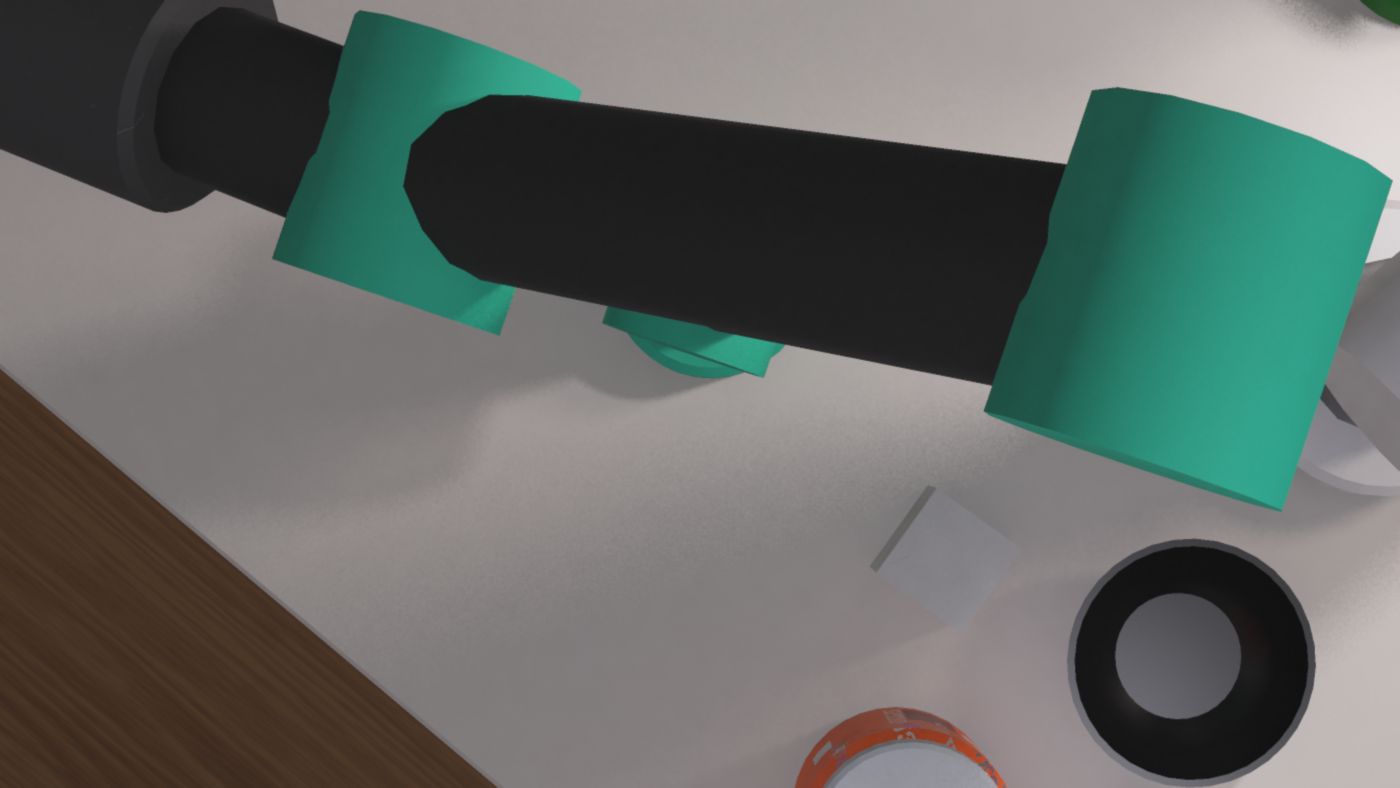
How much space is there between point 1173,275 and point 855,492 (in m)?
0.596

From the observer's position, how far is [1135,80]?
3.565ft

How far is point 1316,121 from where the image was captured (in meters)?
1.087

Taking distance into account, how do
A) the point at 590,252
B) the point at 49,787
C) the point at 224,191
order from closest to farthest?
1. the point at 590,252
2. the point at 224,191
3. the point at 49,787

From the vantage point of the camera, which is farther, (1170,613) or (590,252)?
(1170,613)

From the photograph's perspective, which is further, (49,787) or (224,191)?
(49,787)

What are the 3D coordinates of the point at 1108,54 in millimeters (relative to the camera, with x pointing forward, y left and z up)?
(1087, -170, 141)

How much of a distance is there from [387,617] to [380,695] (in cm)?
82.3

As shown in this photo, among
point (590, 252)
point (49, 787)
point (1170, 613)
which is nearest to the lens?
point (590, 252)

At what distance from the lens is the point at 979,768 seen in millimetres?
993

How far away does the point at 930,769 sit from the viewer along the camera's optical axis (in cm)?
99.1

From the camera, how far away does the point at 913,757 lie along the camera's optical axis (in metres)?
0.991

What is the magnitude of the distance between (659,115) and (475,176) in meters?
0.050

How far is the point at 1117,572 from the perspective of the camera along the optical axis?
3.454ft

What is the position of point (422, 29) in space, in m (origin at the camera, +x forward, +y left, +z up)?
(0.657, 0.070, 0.092)

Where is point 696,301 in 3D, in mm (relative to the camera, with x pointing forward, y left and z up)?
(596, 1, 21)

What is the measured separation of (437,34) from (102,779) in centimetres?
134.2

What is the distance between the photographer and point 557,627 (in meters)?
1.086

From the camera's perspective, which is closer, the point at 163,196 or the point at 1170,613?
the point at 163,196

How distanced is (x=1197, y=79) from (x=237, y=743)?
1.044 meters

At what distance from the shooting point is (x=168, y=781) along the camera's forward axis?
189.2cm

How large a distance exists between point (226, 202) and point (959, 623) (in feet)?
1.142

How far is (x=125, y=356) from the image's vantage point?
108.6 centimetres
